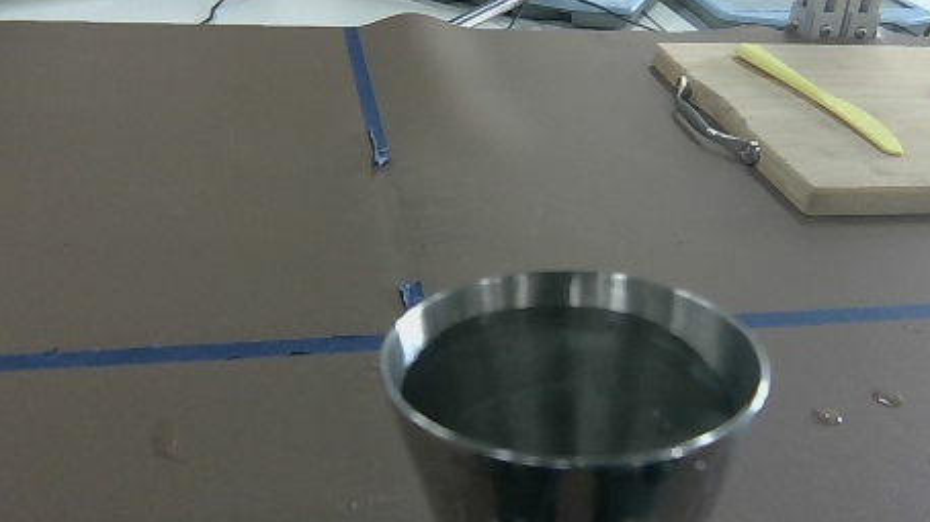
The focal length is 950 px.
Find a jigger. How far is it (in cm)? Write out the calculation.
Pixel: (615, 477)
Edge pixels: (414, 462), (724, 462)
Size in the image = 724 - 414 = 310 px
Physical size: about 5.5 cm
Distance from the camera = focal length * physical size / size in the image = 950 * 5.5 / 310 = 16.9 cm
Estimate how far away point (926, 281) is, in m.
0.445
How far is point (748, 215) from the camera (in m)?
0.492
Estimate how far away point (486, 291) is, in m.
0.201
